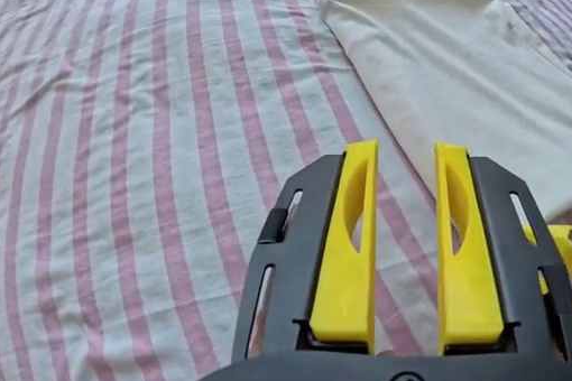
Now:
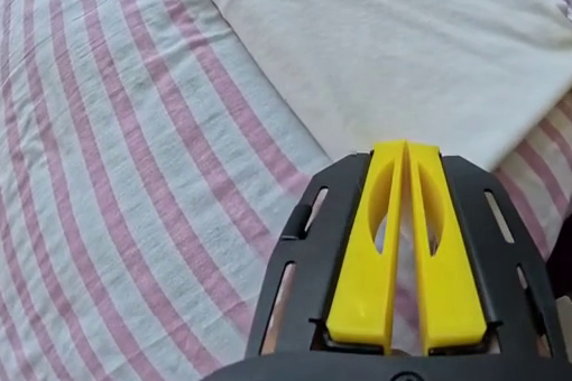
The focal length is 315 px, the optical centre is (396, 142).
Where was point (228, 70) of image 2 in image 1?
[344, 97]
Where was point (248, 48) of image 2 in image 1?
[365, 85]
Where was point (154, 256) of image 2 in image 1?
[244, 221]
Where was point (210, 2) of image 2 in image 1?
[335, 41]
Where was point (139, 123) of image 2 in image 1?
[258, 113]
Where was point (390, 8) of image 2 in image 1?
[480, 84]
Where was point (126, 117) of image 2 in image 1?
[247, 105]
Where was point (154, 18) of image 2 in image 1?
[286, 37]
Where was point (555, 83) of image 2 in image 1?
out of view
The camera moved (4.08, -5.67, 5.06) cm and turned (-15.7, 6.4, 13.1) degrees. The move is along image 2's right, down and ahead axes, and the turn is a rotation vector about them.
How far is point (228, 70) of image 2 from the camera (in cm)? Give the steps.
Match in image 1: (344, 97)
Lens distortion: too large to triangulate
Depth ≈ 26.9 cm
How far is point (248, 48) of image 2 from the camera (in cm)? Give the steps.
Match in image 1: (365, 85)
Lens distortion: too large to triangulate
Depth ≈ 27.8 cm
